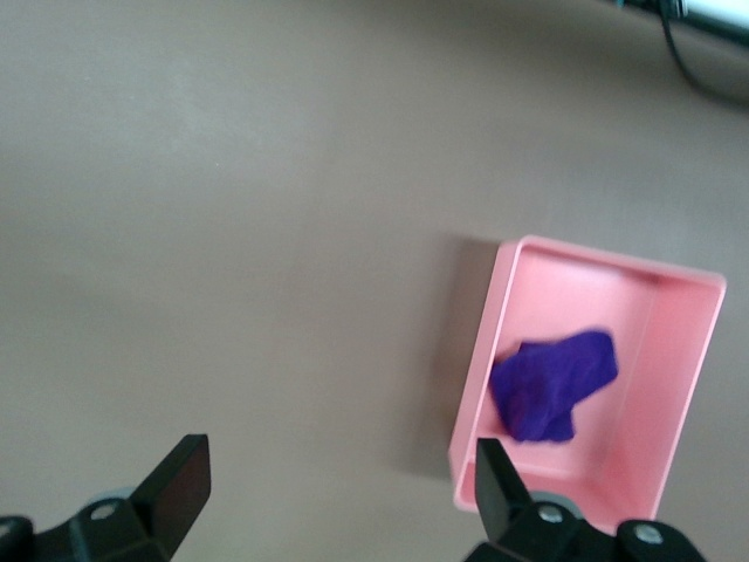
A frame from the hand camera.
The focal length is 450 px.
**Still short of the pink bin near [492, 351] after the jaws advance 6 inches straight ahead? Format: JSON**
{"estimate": true}

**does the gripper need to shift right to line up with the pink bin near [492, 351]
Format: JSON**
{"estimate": true}

